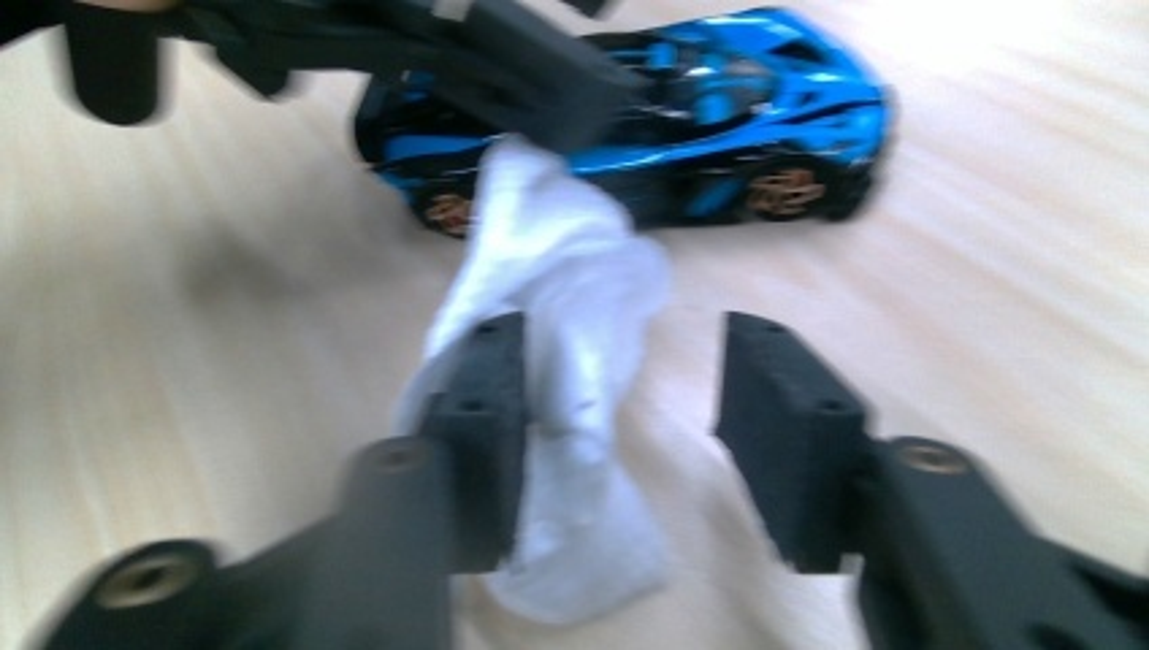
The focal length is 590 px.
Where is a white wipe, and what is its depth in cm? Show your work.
Position in the image: (559, 264)
Endpoints: (530, 616), (534, 150)
Size in the image = sqrt((534 - 530)^2 + (616 - 150)^2) = 466 px
Real size: about 8.6 cm
Depth = focal length * real size / size in the image = 590 * 8.6 / 466 = 10.9 cm
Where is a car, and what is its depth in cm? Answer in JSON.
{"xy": [749, 136], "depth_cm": 15.2}
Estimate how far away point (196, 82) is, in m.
0.268
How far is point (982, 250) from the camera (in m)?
0.148
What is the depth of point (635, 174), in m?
0.155
